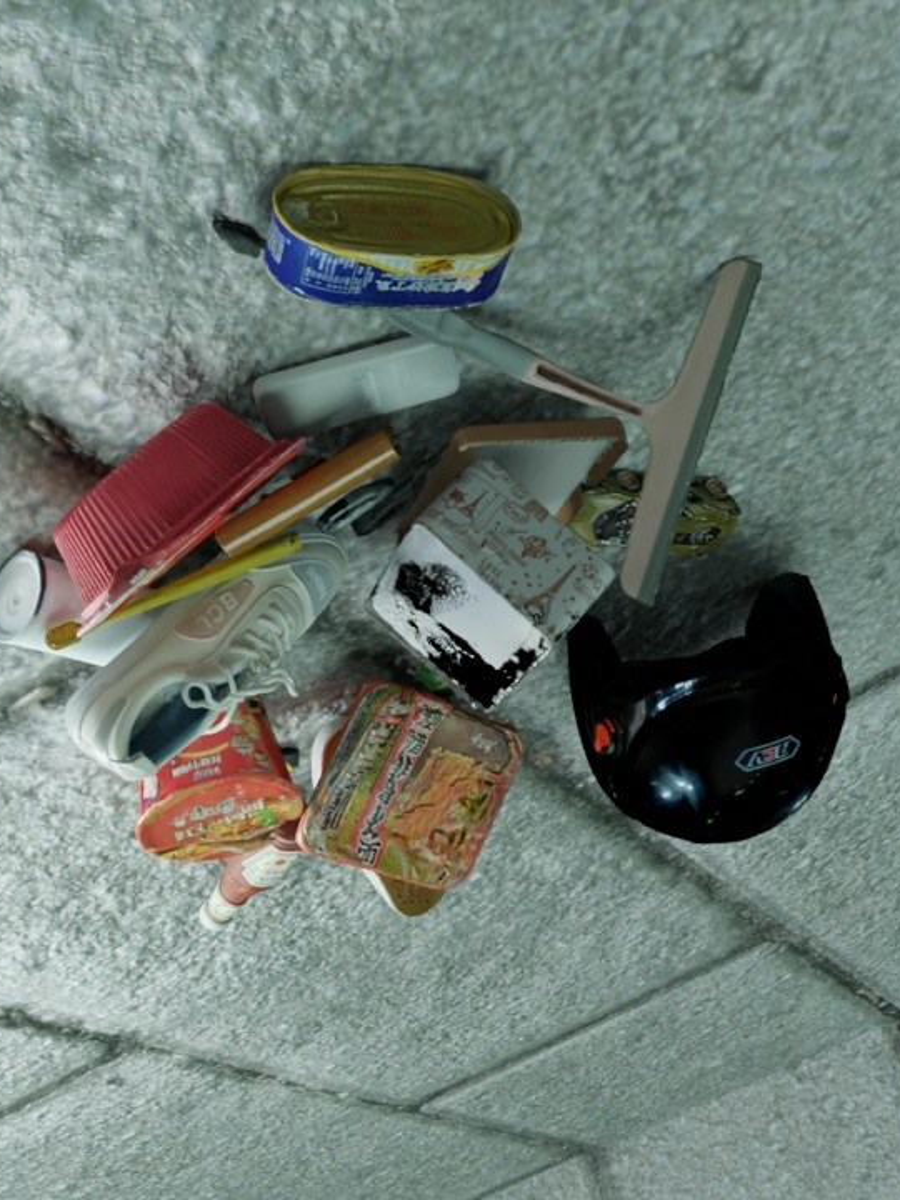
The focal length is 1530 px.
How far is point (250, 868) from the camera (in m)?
1.479
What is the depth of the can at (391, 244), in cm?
89.4
